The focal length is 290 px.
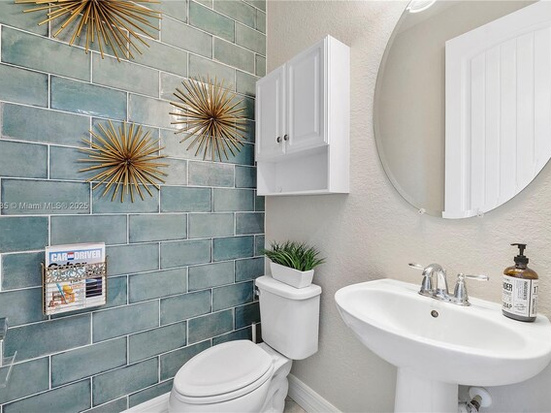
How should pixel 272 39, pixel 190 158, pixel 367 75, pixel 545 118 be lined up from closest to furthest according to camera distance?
pixel 545 118
pixel 367 75
pixel 190 158
pixel 272 39

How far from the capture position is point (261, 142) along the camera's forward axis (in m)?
1.71

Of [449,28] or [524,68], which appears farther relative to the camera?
[449,28]

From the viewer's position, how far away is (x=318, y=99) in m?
1.35

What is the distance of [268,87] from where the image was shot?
5.41 ft

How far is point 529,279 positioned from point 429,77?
78cm

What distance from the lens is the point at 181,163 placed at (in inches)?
62.6

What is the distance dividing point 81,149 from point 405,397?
1616mm

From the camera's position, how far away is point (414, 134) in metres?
1.16

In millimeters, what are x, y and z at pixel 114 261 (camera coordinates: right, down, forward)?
(-779, 266, 1391)

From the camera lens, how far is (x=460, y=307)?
923 millimetres

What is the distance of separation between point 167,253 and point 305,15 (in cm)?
155

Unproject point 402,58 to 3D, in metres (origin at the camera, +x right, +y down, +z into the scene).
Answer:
(0.52, -0.61, 1.19)

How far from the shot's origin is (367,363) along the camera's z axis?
131 cm

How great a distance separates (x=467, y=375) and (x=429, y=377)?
0.33 ft

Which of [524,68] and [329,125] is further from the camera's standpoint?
[329,125]

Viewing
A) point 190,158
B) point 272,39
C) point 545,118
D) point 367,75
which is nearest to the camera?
point 545,118

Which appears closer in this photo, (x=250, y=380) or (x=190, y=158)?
(x=250, y=380)

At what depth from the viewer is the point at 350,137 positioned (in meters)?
1.38

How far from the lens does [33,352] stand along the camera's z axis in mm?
1202

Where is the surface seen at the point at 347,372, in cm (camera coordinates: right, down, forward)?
(35, 81, 140)

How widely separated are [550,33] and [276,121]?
42.8 inches

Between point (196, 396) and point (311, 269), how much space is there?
75 cm
